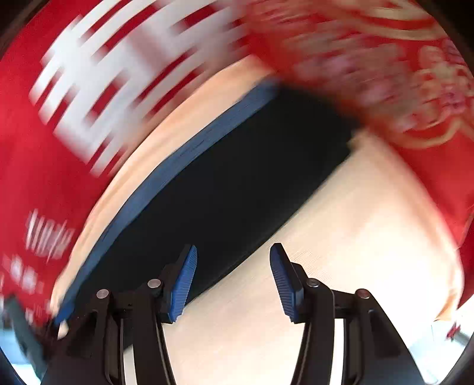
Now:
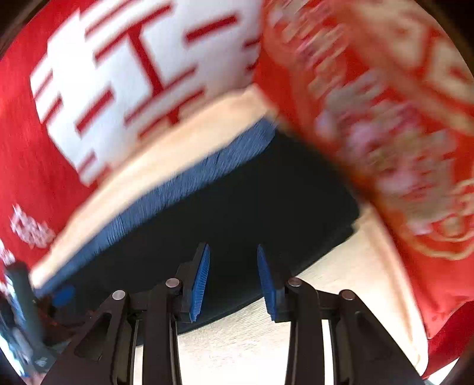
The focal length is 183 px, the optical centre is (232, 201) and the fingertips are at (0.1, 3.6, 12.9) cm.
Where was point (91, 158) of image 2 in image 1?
[101, 150]
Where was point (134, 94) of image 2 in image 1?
[135, 83]
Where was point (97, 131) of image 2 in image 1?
[103, 124]
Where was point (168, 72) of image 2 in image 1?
[167, 57]
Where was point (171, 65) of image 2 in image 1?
[169, 51]
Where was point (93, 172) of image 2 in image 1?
[105, 162]
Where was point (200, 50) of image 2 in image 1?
[194, 35]
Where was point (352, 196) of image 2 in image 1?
[343, 118]
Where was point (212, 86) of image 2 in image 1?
[212, 62]
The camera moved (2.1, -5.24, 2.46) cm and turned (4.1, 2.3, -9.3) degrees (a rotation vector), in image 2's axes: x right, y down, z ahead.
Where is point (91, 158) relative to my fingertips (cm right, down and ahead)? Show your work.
Match in image 1: (101, 150)
Lens distortion: too large to triangulate
Depth by eye ≈ 20.9 cm
Right of the camera ≈ -21.3 cm
Down from the camera ≈ -6.5 cm
Offset = (right, down, depth) - fingertips = (-21.3, -6.5, 20.9) - (0.1, 3.6, 12.9) = (-21.4, -10.1, 8.0) cm
Is that point where the fingertips would close? no
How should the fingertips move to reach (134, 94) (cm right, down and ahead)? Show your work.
Match in image 1: (135, 83)
Lens distortion: too large to triangulate
Depth by eye ≈ 17.6 cm
Right of the camera ≈ -12.3 cm
Down from the camera ≈ -13.5 cm
Offset = (right, down, depth) - fingertips = (-12.3, -13.5, 17.6) - (0.1, 3.6, 12.9) = (-12.4, -17.1, 4.7) cm
Is that point where the fingertips would close? no
